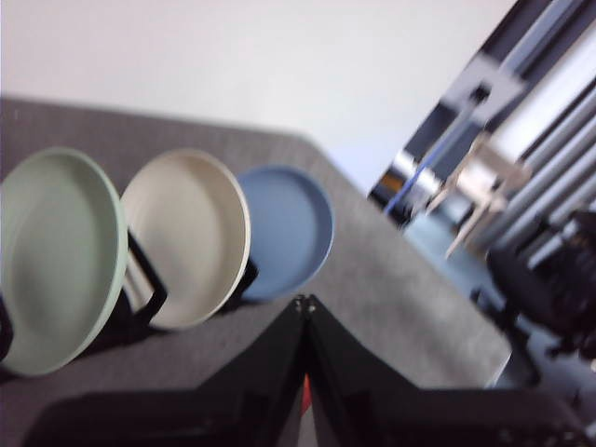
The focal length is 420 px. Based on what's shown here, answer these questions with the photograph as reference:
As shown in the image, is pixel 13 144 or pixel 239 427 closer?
pixel 239 427

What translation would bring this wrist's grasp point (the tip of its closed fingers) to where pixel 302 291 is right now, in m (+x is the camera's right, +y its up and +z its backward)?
(-0.004, -0.083, -0.560)

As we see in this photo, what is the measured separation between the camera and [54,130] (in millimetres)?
668

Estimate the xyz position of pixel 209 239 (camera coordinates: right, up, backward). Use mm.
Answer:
(-108, -18, -475)

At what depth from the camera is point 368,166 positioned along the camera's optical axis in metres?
1.534

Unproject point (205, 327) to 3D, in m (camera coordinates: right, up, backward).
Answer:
(-0.127, -0.132, -0.542)

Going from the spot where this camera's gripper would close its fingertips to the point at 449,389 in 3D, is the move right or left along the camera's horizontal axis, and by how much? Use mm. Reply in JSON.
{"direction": "right", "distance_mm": 20}

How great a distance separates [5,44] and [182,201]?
39.1 centimetres

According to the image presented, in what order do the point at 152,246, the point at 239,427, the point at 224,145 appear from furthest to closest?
the point at 224,145, the point at 152,246, the point at 239,427

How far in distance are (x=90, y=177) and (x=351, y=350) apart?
352 millimetres

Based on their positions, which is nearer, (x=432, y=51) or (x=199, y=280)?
(x=199, y=280)

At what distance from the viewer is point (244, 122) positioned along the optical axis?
102.0 cm

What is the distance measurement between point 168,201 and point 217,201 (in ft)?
0.254

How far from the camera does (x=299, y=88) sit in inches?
40.46

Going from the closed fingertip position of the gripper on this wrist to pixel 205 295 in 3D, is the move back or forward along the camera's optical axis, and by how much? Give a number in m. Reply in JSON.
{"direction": "forward", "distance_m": 0.320}

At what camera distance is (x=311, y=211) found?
588 millimetres

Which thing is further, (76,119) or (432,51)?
(432,51)

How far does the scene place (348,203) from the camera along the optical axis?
1.023 m

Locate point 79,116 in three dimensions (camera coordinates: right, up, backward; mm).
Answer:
(-386, 184, -729)

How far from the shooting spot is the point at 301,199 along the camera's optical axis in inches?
23.63

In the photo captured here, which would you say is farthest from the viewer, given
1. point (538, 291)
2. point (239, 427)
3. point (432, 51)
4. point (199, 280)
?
point (538, 291)

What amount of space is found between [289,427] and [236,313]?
495 millimetres

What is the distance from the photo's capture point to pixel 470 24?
1222 mm

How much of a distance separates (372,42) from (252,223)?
0.668 meters

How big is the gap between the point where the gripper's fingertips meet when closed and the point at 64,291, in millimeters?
335

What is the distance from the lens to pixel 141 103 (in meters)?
0.822

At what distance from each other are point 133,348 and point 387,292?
493 mm
